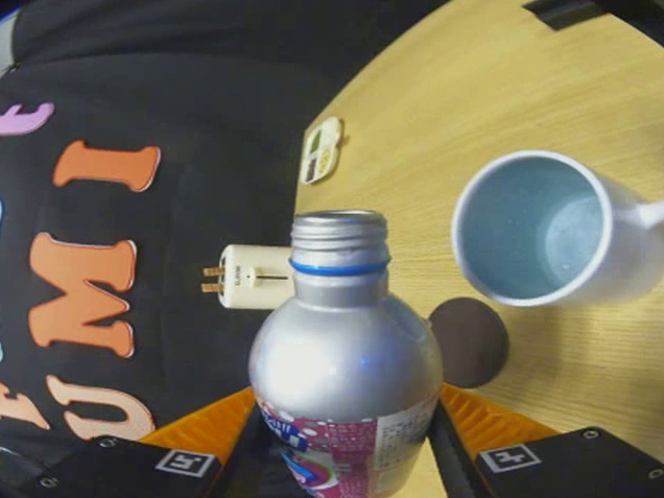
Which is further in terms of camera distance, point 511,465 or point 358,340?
point 358,340

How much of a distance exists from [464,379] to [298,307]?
0.586ft

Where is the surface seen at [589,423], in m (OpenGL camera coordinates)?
(0.145, -0.108, -0.125)

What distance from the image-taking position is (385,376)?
0.288 ft

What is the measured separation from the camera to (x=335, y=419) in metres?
0.086

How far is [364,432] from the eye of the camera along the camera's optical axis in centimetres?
8.7

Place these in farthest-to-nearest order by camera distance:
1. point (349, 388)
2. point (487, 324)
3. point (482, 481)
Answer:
point (487, 324)
point (349, 388)
point (482, 481)

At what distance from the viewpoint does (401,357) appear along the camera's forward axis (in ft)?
0.300

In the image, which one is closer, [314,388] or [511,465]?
[511,465]

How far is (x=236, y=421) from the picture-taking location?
100mm

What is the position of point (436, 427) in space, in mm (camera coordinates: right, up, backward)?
(38, -73, -104)

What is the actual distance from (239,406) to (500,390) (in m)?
0.170

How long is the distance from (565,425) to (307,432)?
0.158 meters

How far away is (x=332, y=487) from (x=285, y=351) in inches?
2.90

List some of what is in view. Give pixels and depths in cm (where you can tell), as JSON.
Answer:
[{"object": "bottle", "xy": [344, 354], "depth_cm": 8.9}, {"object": "small plug", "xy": [249, 276]}, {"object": "coaster", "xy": [469, 340], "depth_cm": 22.0}, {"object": "cup", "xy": [547, 229]}, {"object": "table", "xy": [495, 77]}]

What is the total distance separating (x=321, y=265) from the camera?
9.3 cm

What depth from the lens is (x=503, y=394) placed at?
185mm

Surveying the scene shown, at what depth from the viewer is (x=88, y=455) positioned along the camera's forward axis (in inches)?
2.29
